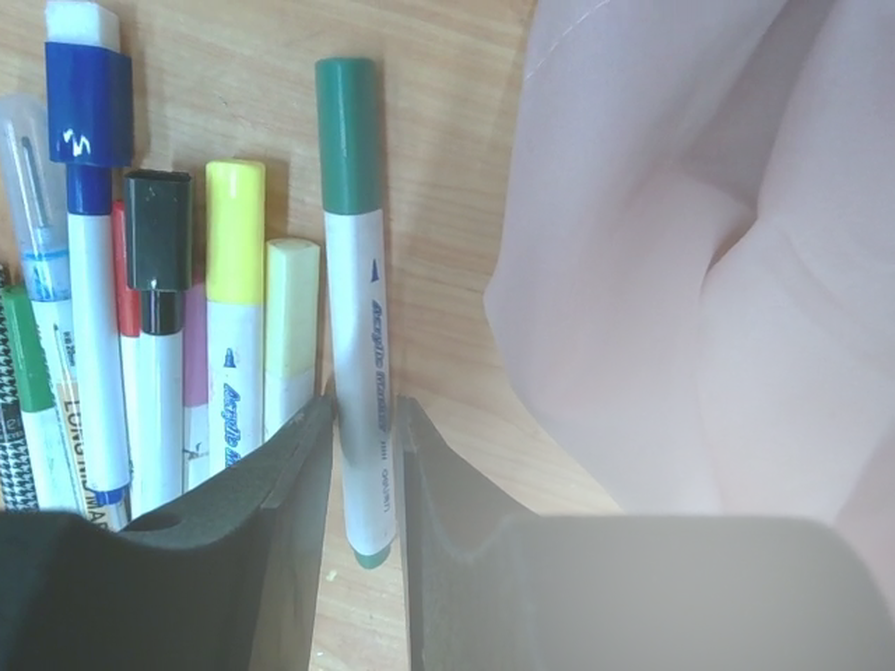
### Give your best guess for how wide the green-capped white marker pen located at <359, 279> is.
0.013 m

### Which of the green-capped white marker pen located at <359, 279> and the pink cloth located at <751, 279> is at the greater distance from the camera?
the green-capped white marker pen

